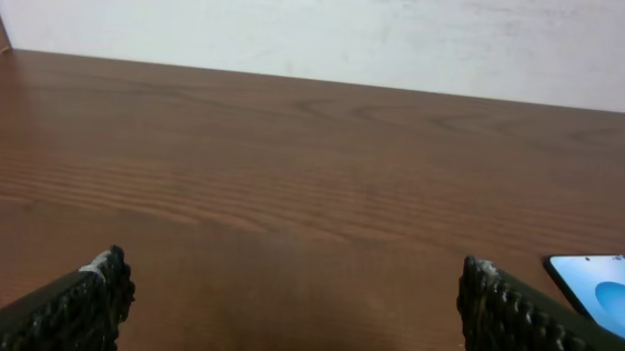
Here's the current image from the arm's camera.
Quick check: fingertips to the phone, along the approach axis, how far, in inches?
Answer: 5.5
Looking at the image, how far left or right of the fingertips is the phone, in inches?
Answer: right 9.7
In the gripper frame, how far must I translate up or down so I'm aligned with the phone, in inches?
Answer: down 5.9
